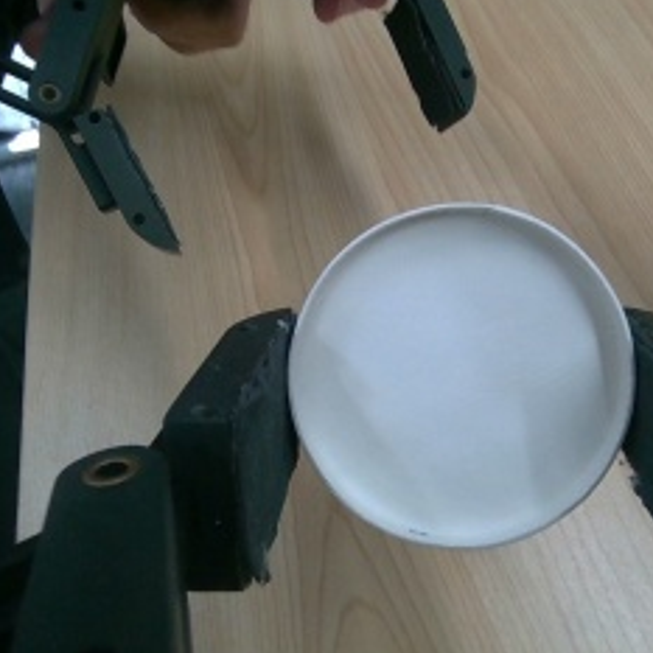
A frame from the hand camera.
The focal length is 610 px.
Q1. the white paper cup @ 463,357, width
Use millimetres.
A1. 51 millimetres

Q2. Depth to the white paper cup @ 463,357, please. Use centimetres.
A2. 9.3 centimetres

